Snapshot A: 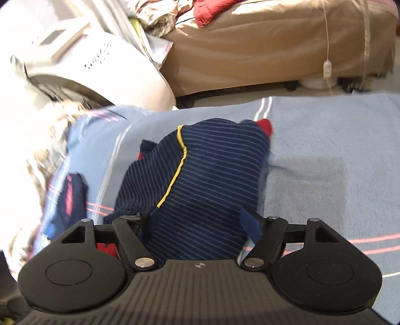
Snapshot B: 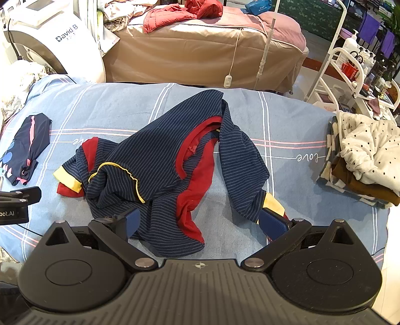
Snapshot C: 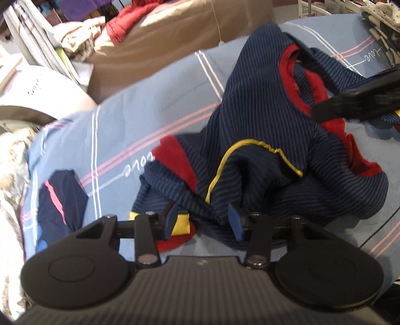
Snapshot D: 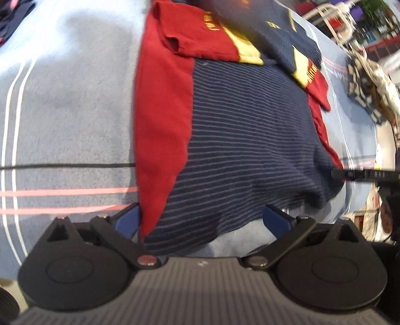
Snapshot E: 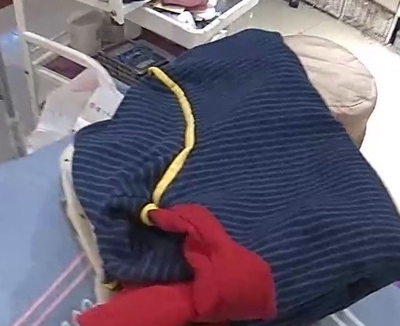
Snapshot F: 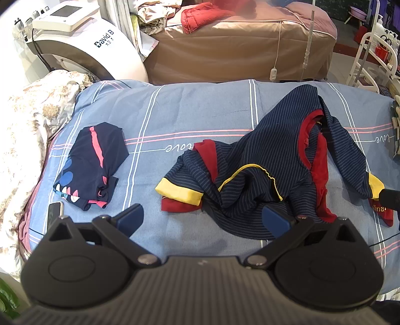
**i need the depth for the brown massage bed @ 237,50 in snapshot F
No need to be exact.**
37 in

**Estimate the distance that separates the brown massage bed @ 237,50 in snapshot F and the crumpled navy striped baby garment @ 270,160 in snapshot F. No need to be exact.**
34 in

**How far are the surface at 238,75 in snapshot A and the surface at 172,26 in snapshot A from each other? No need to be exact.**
16 in

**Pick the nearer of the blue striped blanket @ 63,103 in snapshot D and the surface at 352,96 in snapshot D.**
the blue striped blanket @ 63,103 in snapshot D

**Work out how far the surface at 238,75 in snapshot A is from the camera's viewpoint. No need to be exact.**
34 in

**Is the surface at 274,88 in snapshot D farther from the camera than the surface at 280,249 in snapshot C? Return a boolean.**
true

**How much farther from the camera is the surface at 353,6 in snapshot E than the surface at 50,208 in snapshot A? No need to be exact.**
67 in

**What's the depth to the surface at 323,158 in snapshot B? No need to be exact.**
16 in

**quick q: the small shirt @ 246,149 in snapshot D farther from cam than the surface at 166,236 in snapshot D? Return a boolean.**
true

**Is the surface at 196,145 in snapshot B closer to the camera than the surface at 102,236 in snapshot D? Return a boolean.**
false

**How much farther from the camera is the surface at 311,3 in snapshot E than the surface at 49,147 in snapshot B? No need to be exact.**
75 in

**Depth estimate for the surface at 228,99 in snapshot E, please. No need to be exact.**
15 in

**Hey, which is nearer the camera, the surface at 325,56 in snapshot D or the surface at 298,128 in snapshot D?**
the surface at 298,128 in snapshot D

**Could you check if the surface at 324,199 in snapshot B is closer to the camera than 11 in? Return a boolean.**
false

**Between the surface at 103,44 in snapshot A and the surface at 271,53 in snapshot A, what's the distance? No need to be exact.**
29 in

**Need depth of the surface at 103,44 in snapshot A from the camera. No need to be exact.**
23 in

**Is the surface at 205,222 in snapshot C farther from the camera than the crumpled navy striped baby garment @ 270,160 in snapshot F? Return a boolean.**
false

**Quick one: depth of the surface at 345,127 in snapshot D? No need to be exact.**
17 in

